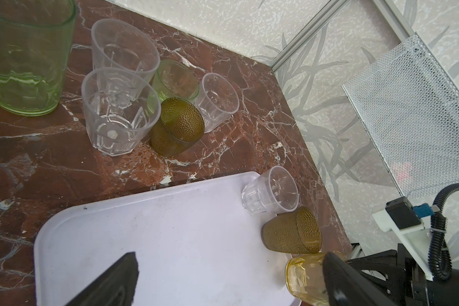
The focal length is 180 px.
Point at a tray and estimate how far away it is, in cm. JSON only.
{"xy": [211, 276], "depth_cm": 29.3}
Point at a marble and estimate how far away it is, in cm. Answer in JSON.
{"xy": [38, 169], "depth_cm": 21.8}
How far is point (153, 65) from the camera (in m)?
0.277
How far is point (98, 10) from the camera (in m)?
0.352
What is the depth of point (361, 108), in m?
0.537
